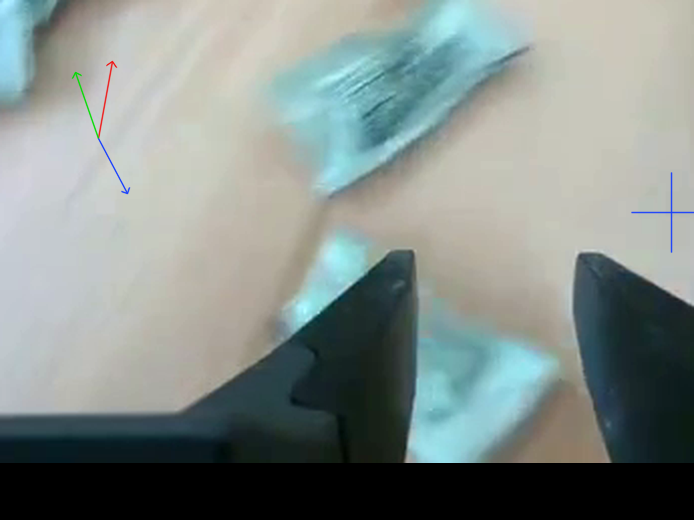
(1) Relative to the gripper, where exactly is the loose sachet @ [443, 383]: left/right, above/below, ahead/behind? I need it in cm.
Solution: 0.9 cm left, 3.6 cm down, 1.9 cm forward
